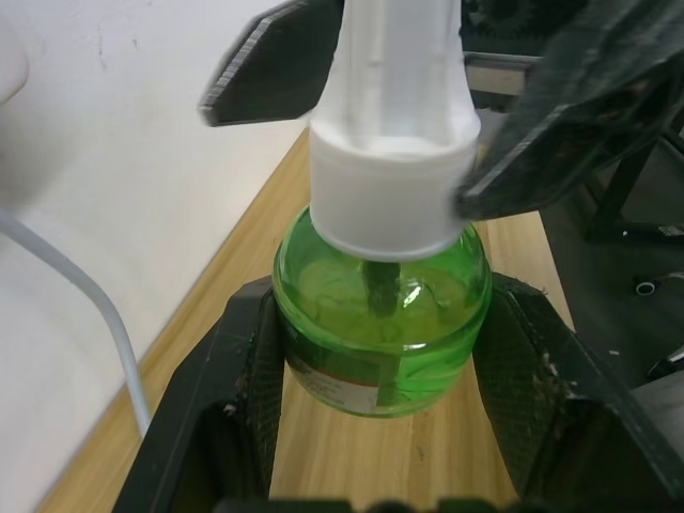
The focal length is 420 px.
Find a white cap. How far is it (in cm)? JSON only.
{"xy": [395, 123], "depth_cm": 5.6}
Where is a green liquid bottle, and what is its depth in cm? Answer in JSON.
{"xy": [361, 358], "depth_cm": 7.1}
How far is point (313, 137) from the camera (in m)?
0.062
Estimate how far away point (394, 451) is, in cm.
25.0
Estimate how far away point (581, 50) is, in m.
0.062
